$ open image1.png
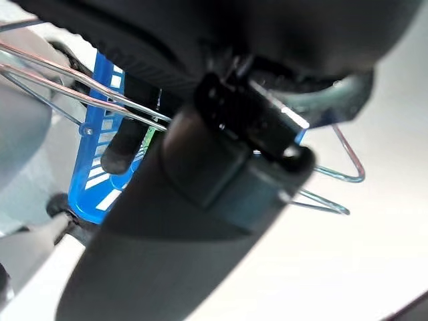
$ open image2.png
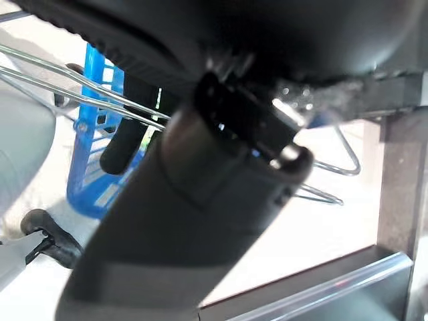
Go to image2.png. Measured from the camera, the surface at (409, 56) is 51.8 cm away.
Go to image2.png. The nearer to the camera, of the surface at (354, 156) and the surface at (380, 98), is the surface at (380, 98).
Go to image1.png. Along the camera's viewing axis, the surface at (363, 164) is 70.4 cm out.
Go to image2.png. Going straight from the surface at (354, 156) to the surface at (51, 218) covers 98.3 cm.
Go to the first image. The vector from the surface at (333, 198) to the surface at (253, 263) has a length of 35.2 cm.
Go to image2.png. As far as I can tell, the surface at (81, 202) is 27.8 cm from the camera.
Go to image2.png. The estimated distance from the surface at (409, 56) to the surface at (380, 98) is 12.5 cm.
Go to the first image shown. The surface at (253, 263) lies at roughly 66.0 cm from the camera.
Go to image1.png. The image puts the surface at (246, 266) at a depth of 65.5 cm.
